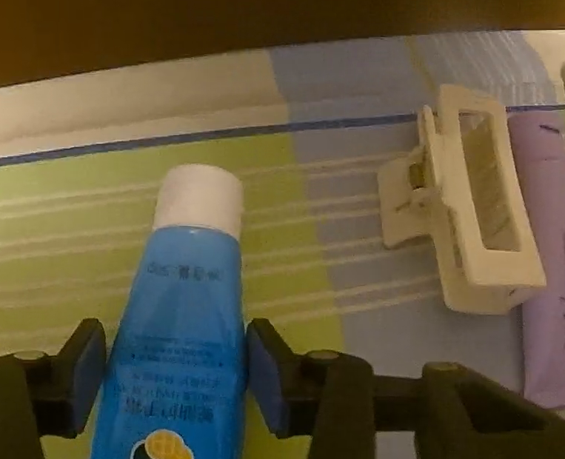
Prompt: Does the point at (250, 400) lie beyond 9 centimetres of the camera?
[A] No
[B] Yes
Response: [B]

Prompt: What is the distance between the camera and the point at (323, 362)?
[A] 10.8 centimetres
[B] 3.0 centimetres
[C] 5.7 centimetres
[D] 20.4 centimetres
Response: [A]

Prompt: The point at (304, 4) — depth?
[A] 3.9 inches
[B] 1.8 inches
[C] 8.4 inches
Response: [C]

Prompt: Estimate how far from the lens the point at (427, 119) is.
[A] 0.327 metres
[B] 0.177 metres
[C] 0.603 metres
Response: [B]

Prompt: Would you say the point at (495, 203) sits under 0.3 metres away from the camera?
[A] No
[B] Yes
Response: [B]

